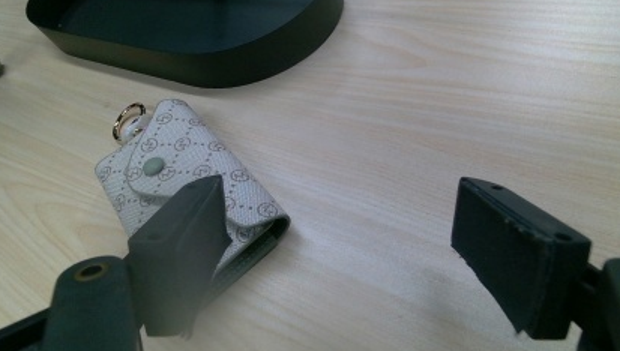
What's the camera's distance to the surface at (316, 290)? (in meters) Answer in a sentence.
The z-distance from the camera to the surface at (316, 290) is 0.141 m.
What's the camera's distance to the surface at (478, 69)? (in meters) Answer in a sentence.
The z-distance from the camera to the surface at (478, 69) is 0.182 m.
What's the camera's distance to the surface at (343, 207)? (in meters) Answer in a sentence.
The z-distance from the camera to the surface at (343, 207) is 0.157 m.
What's the camera's distance to the pouch seen at (188, 153)? (in meters) Answer in a sentence.
The z-distance from the camera to the pouch seen at (188, 153) is 0.161 m.
What's the camera's distance to the surface at (45, 293)? (in meters) Answer in a sentence.
The z-distance from the camera to the surface at (45, 293) is 0.167 m.
What's the camera's distance to the surface at (84, 99)? (in meters) Answer in a sentence.
The z-distance from the camera to the surface at (84, 99) is 0.245 m.
